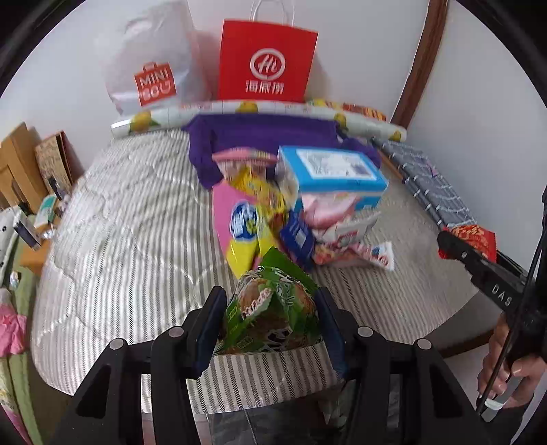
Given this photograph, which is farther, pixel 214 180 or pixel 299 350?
pixel 214 180

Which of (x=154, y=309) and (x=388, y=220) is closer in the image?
(x=154, y=309)

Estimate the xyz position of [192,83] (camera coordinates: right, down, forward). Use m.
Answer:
(-0.176, -0.352, 0.360)

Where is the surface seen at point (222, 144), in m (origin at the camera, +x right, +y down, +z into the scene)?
(-0.090, -0.179, 0.369)

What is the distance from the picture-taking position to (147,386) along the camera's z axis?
0.13m

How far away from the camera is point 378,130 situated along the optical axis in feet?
1.71

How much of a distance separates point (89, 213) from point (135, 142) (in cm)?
21.5

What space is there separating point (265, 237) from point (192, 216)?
124 millimetres

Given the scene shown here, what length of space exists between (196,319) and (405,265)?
0.962ft

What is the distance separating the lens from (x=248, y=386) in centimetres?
15.3

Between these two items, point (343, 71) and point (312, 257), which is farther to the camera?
point (343, 71)

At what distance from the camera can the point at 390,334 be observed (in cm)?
19.6

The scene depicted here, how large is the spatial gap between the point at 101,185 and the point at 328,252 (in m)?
0.38

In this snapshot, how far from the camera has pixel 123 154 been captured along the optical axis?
331 mm

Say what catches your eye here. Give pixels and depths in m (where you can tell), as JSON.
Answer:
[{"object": "blue box", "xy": [335, 171], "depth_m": 0.266}, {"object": "striped desk", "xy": [130, 240], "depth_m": 0.221}, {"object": "red paper bag", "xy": [267, 65], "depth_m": 0.374}, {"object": "purple cloth", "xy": [260, 134], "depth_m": 0.418}, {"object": "white plastic bag", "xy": [154, 68]}, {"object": "green snack packet", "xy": [274, 308], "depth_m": 0.085}]

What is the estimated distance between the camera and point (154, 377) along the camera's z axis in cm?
4.7

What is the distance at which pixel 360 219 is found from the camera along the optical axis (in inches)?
8.06

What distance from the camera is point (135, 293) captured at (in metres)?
0.18
